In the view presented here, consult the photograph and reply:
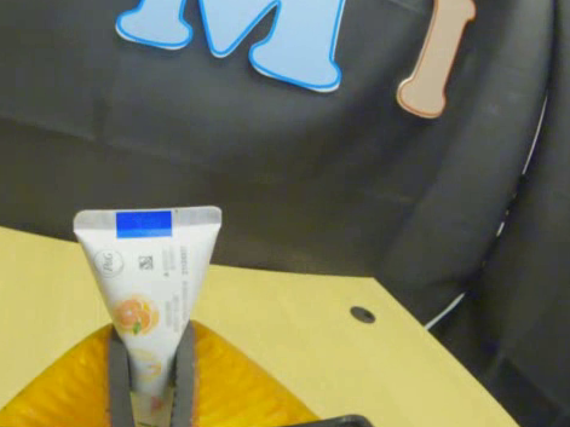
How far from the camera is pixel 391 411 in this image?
479 millimetres

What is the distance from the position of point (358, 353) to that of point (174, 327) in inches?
22.26

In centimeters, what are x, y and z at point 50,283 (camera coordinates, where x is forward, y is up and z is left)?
(45.0, -12.0, 30.8)

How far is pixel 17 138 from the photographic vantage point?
1.469ft

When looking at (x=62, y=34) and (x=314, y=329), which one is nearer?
(x=62, y=34)

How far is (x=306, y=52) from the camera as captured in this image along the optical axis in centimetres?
54.0

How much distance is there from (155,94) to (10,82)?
21.4cm

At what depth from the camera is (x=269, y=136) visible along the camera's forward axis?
0.591 m

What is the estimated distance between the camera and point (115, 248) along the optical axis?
0.316 feet

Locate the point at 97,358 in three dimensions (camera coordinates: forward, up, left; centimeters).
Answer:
(10.3, -5.4, 5.3)

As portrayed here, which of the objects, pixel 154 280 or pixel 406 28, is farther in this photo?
pixel 406 28

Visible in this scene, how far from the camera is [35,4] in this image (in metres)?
0.360

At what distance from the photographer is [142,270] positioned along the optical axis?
0.330ft

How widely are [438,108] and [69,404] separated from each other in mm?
755

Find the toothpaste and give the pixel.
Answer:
(148,288)

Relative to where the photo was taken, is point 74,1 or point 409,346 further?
point 409,346

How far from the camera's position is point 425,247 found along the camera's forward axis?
2.686 feet

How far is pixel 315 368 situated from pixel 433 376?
25.4cm
